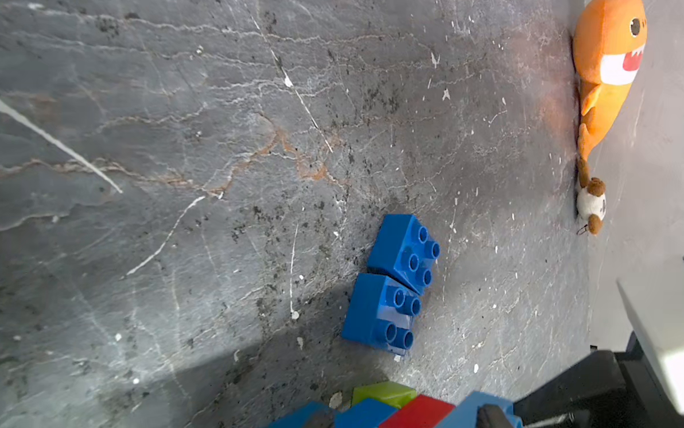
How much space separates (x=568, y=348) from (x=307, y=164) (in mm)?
515

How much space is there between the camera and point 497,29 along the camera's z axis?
0.327m

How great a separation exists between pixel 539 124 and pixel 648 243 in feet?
1.249

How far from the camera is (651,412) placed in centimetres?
13.2

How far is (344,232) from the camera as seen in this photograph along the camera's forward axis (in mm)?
193

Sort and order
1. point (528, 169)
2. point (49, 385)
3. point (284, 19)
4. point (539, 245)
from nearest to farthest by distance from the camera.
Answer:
1. point (49, 385)
2. point (284, 19)
3. point (528, 169)
4. point (539, 245)

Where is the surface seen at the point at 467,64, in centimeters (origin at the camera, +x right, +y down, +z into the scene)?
(9.8, -10.8, 28.6)

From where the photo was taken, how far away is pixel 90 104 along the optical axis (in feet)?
0.403

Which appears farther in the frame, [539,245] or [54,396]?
[539,245]

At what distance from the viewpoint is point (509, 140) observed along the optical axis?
0.348 metres

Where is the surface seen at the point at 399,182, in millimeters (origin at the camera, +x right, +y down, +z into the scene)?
(35, -18, 225)

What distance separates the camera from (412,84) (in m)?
0.235

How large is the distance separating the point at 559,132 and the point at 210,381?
504 millimetres

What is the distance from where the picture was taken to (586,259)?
59.4 centimetres

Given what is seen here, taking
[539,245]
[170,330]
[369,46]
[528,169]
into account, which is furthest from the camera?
[539,245]

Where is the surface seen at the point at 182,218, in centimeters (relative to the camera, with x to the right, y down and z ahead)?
(-5.2, 0.1, 14.0)

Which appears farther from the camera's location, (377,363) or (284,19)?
(377,363)

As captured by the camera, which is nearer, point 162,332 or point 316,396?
point 162,332

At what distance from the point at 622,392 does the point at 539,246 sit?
0.946 ft

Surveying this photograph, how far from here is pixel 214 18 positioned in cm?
14.8

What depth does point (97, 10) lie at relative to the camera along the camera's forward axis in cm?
12.4

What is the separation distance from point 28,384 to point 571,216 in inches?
23.15

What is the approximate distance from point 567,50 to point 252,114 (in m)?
0.535
